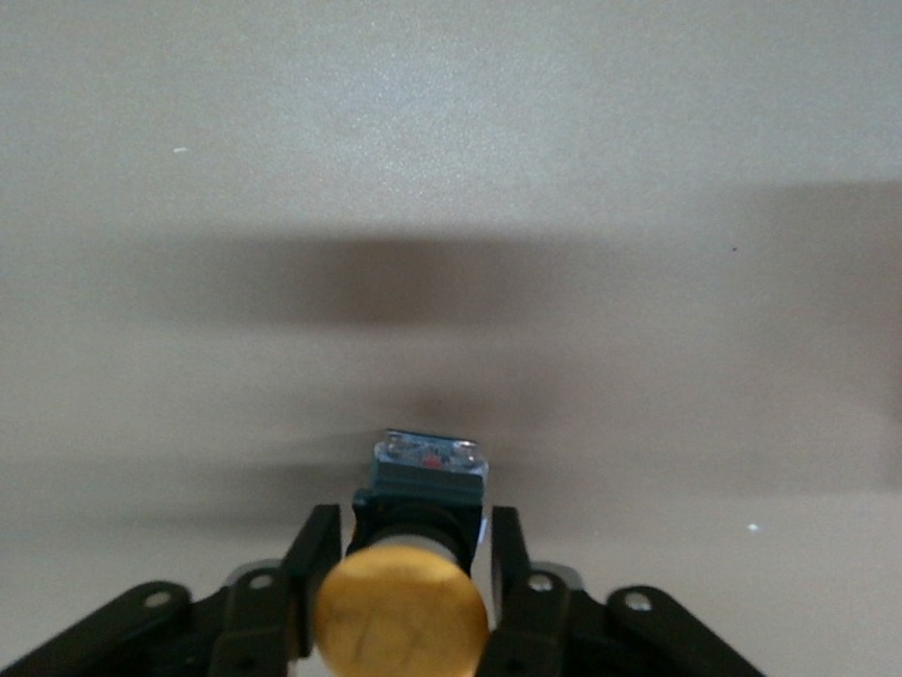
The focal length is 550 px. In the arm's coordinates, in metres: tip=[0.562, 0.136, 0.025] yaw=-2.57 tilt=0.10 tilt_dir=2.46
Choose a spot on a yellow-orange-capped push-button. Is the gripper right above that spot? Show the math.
Yellow-orange-capped push-button: pixel (405, 608)
Where the gripper would land: (420, 491)
Gap right in the image ≈ -0.001 m
Gap up in the image ≈ 0.015 m, ignoring height (the point only appears below the landing spot because of the viewpoint)
Image right, in the arm's axes = (cos(yaw), sin(yaw)) = (cos(-2.57), sin(-2.57)) = (-0.841, -0.541)
Image up, in the arm's axes = (-sin(yaw), cos(yaw)) = (0.541, -0.841)
Move = gap right · image right + gap up · image up = -0.001 · (-0.841, -0.541) + 0.015 · (0.541, -0.841) = (0.009, -0.012) m
Target = tip + move = (0.562, 0.136) + (0.009, -0.012) = (0.571, 0.124) m
Distance to move = √(0.009² + (-0.012)²) = 0.015 m
Lined up (within 0.02 m)? 0.015 < 0.02, so yes
